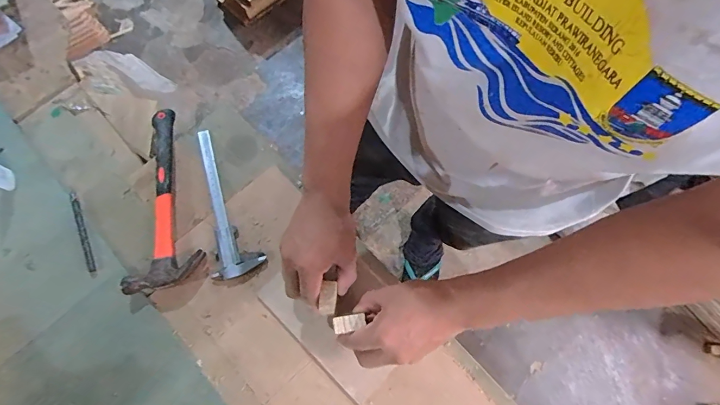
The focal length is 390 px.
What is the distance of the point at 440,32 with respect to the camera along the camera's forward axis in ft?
0.98

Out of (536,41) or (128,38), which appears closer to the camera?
(536,41)

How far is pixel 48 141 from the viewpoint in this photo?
1.958 feet

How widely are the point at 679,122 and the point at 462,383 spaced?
39.1 centimetres

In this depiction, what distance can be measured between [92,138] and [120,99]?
60.7 centimetres

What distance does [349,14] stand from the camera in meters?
0.36

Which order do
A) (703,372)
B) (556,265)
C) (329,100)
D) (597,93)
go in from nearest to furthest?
1. (597,93)
2. (556,265)
3. (329,100)
4. (703,372)

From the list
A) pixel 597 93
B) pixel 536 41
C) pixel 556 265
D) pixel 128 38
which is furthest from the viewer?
pixel 128 38

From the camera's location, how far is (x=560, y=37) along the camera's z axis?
226 millimetres

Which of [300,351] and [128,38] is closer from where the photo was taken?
[300,351]

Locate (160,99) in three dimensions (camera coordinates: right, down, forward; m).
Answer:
(-0.604, -0.314, 1.180)

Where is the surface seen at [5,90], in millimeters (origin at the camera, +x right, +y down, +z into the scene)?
(-574, -181, 630)

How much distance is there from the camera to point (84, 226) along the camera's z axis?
1.792ft

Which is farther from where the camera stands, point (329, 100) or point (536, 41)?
point (329, 100)

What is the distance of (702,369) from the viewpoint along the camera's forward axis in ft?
3.88

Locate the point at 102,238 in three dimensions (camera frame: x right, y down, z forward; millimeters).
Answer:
(-359, 50, 542)

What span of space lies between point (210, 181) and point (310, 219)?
21.1 centimetres

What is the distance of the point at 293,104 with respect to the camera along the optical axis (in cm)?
149.4

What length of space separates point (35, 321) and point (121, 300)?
116 mm

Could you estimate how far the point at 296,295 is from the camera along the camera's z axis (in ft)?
1.50

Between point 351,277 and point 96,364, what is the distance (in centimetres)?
34.3

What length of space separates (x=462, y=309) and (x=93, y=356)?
0.46m

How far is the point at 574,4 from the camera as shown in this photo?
0.21 m
